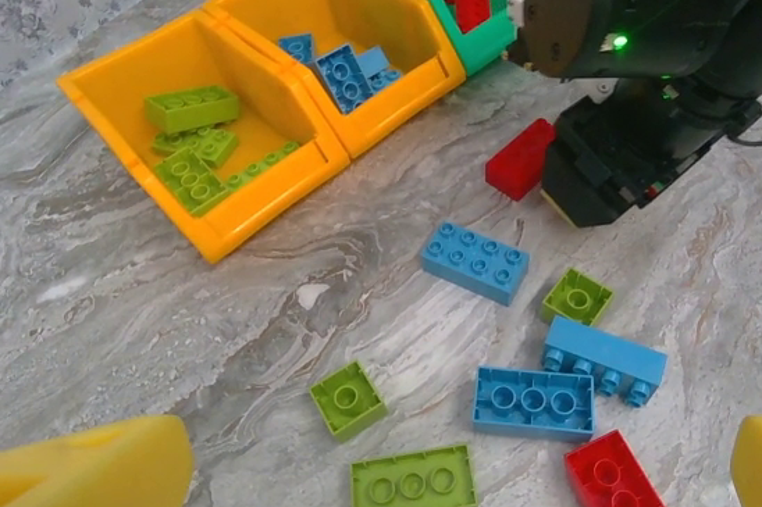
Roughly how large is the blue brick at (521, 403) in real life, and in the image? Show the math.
Real size ≈ 6.3 cm
Edge pixels: (474, 399), (592, 410)
Size in the image = √((592 − 474)² + (410 − 399)²) = 119 px
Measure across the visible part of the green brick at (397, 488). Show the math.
Real size ≈ 6.5 cm
Edge pixels: (352, 496), (472, 476)
Size in the image = √((472 − 352)² + (496 − 476)²) = 122 px
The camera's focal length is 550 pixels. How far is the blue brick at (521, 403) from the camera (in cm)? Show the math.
Distance = focal length × real size / size in the image = 550 × 6.3 / 119 = 29.1 cm
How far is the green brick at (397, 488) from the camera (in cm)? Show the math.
Distance = focal length × real size / size in the image = 550 × 6.5 / 122 = 29.3 cm
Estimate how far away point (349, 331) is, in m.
0.347
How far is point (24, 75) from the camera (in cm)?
52.4
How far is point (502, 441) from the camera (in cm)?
30.2
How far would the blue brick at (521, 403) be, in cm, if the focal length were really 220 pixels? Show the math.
Distance = focal length × real size / size in the image = 220 × 6.3 / 119 = 11.6 cm
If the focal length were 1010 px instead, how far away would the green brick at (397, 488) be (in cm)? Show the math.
Distance = focal length × real size / size in the image = 1010 × 6.5 / 122 = 53.8 cm
